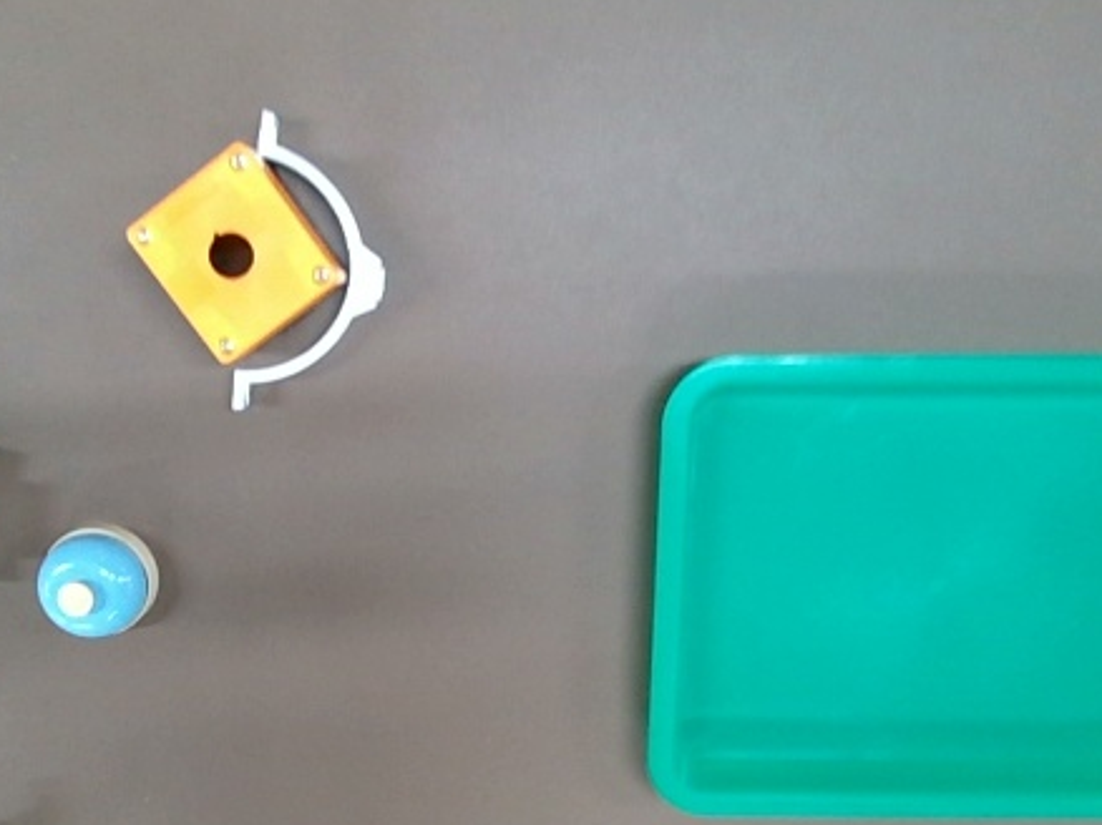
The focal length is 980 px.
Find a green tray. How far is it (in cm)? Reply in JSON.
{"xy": [957, 584], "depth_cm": 55.0}
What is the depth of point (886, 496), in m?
0.54
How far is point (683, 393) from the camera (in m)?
0.51
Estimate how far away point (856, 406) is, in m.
0.53
